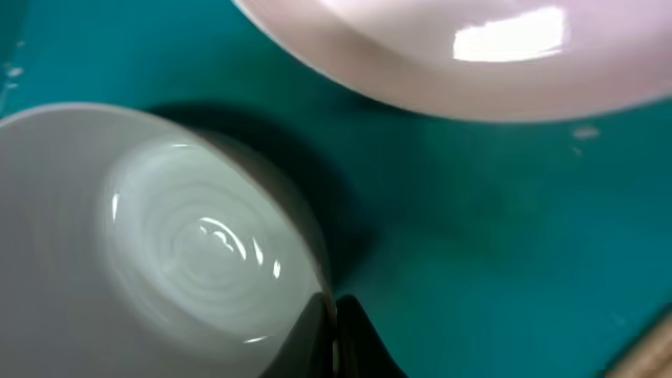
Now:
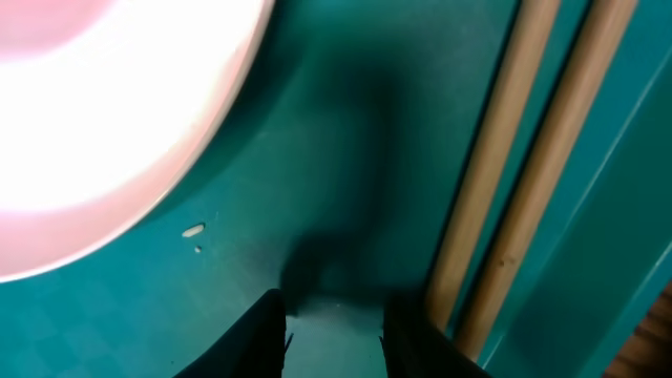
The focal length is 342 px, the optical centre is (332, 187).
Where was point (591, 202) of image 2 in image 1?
out of view
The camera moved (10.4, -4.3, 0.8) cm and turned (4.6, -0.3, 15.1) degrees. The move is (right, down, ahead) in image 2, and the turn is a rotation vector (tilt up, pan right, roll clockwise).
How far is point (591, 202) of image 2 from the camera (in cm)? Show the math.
Same point in image 1: out of view, so can't triangulate
Estimated depth ≈ 8.7 cm
